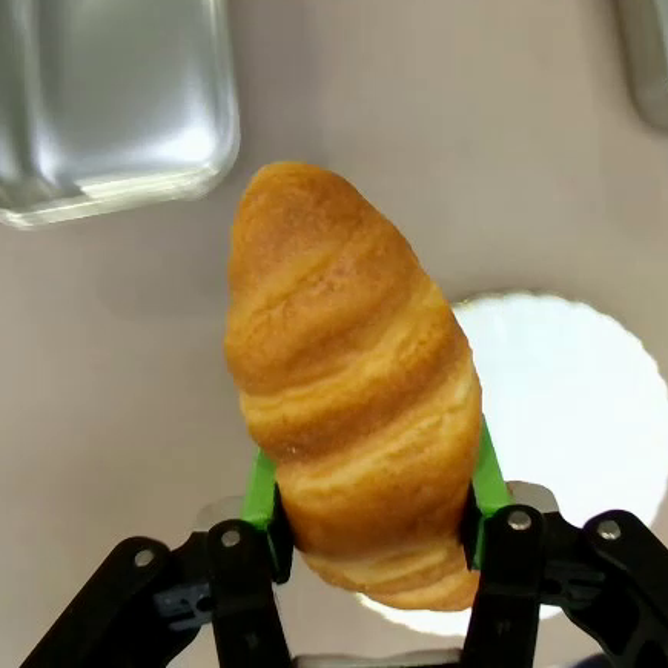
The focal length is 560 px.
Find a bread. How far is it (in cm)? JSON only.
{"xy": [350, 357], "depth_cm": 11.0}
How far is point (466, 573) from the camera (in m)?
0.133
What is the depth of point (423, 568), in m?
0.127
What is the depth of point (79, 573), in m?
0.314
